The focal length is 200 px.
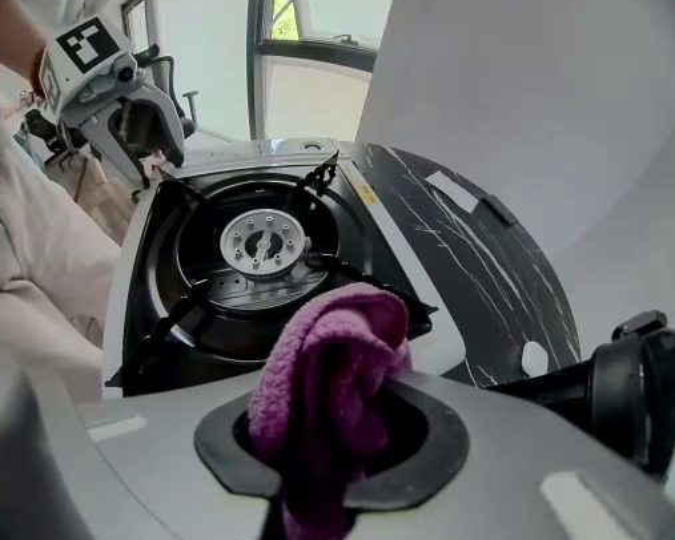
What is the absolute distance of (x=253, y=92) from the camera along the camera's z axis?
1.022 meters

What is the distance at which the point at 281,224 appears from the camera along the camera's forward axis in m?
0.169

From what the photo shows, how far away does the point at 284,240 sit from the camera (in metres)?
0.165

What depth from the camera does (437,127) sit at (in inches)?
22.82

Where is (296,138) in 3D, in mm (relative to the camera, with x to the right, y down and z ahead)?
(-59, -190, 255)

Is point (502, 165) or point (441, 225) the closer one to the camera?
point (441, 225)

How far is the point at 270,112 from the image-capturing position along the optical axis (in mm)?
1195

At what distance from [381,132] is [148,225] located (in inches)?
32.71

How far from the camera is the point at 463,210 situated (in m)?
0.385

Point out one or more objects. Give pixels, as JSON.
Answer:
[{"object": "bunched purple cloth", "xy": [332, 366]}]

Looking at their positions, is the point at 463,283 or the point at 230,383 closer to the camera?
the point at 230,383

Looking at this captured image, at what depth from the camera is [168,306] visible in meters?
0.110

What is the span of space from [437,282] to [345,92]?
46.86 inches

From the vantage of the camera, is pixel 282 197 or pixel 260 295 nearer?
pixel 260 295

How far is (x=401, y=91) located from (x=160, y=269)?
84.0cm

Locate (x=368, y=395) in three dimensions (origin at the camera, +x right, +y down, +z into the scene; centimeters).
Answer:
(1.3, 5.2, 7.4)

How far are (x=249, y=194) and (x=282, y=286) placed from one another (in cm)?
10.4

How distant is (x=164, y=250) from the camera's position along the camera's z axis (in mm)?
131
